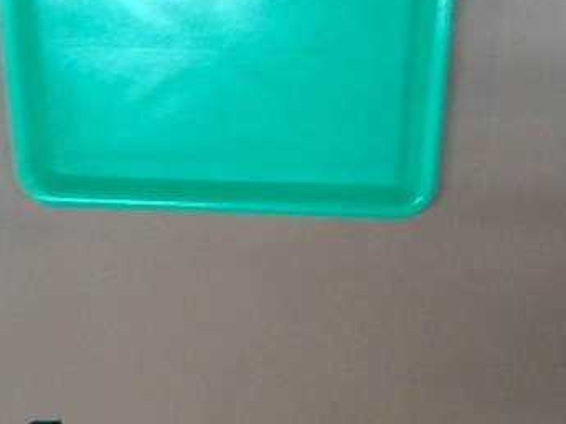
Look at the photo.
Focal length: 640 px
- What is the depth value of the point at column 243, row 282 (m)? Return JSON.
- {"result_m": 0.564}
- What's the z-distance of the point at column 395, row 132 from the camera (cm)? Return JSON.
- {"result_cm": 51.4}
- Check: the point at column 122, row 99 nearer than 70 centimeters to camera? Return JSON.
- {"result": true}
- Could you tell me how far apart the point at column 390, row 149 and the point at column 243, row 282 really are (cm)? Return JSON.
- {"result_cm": 17.2}
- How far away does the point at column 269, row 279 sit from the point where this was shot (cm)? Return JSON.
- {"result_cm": 56.1}
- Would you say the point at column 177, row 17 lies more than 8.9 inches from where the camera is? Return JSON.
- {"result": true}
